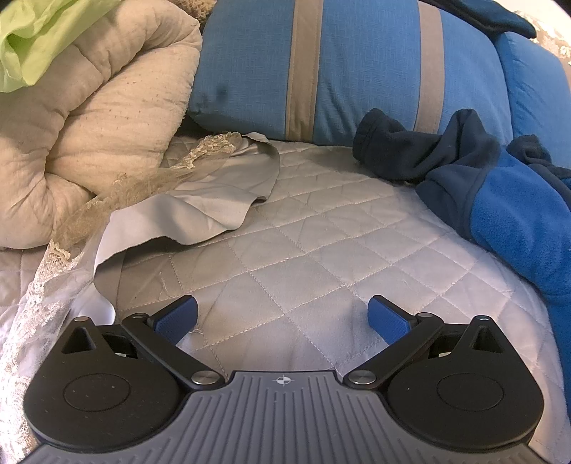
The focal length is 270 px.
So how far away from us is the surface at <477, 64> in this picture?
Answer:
approximately 30.0 centimetres
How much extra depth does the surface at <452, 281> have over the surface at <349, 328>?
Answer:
approximately 2.9 centimetres
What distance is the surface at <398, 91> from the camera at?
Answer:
approximately 33.1 centimetres
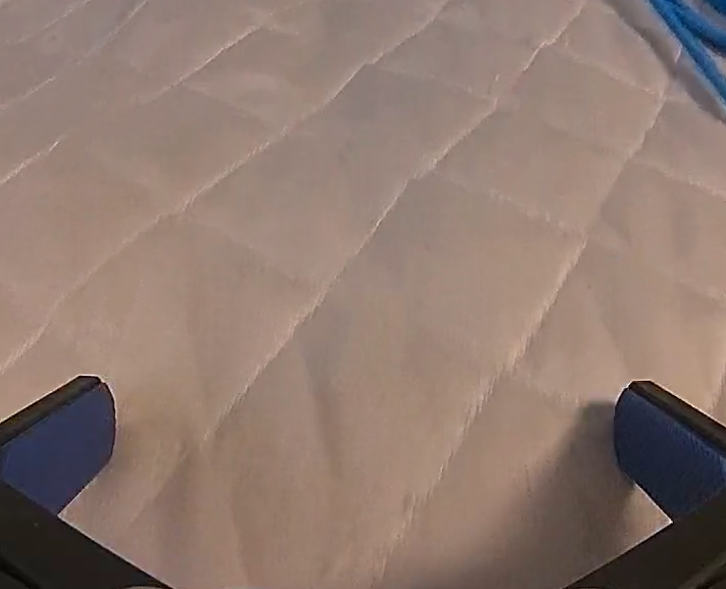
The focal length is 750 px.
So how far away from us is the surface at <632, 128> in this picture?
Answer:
approximately 22.6 centimetres
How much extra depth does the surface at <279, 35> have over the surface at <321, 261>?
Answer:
approximately 7.5 centimetres
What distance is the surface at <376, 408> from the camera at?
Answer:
approximately 15.4 centimetres
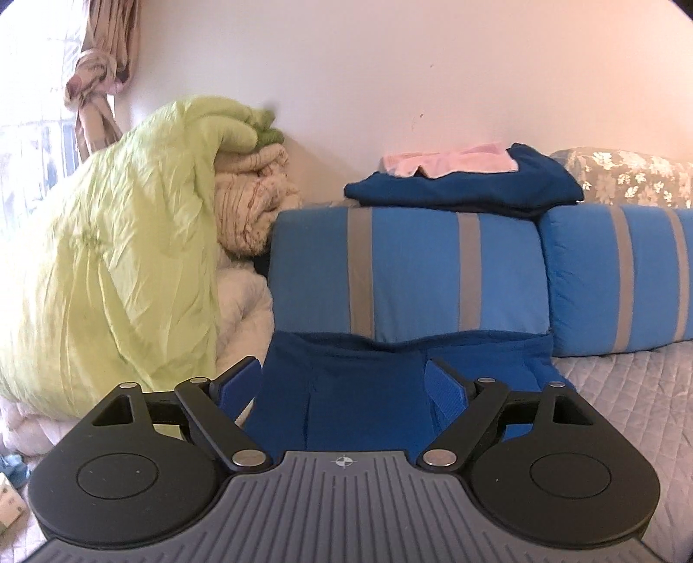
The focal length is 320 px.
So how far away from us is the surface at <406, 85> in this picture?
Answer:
approximately 77.2 centimetres
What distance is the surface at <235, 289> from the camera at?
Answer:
approximately 49.9 centimetres
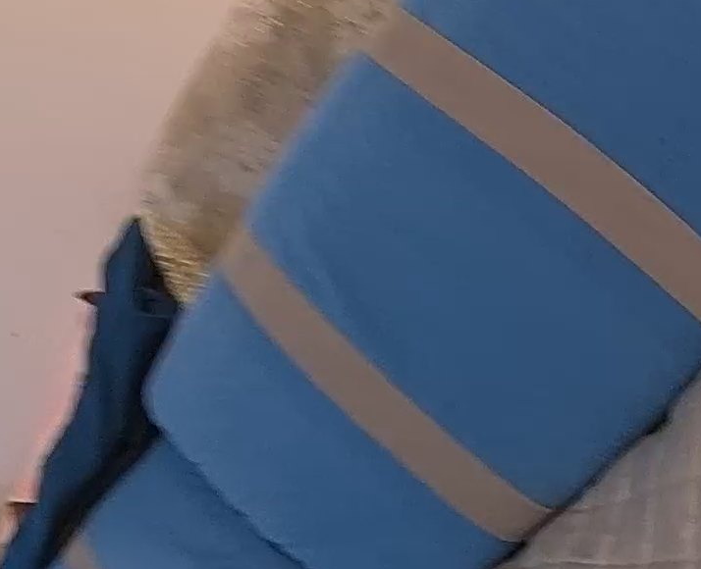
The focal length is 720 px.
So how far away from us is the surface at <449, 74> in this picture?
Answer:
approximately 48.0 centimetres
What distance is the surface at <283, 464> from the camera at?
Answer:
approximately 58.0 centimetres
